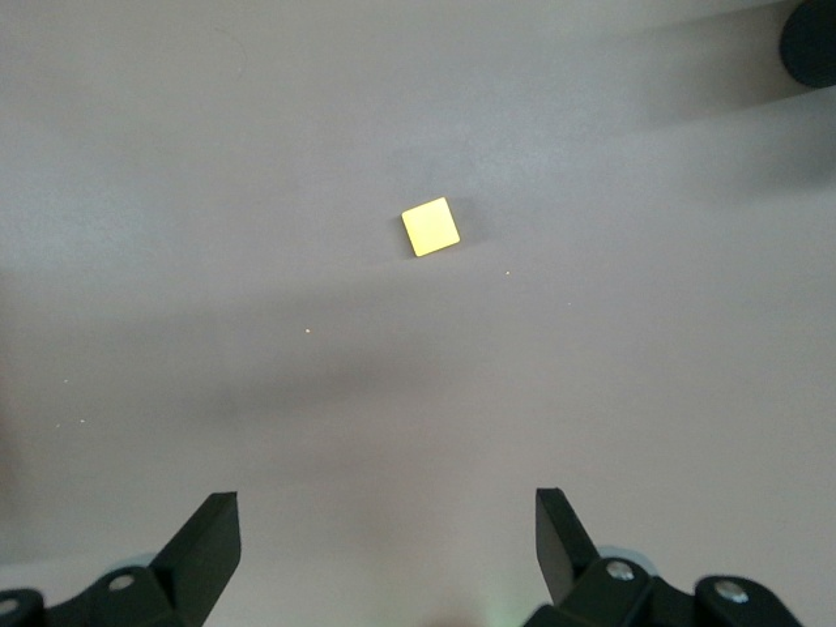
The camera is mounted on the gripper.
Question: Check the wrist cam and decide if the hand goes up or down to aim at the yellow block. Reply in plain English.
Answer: Up in the wrist-cam view.

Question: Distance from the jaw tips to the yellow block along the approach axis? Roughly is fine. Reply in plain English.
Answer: Around 0.38 m forward.

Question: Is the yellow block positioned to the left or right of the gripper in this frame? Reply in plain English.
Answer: Right, that's it.

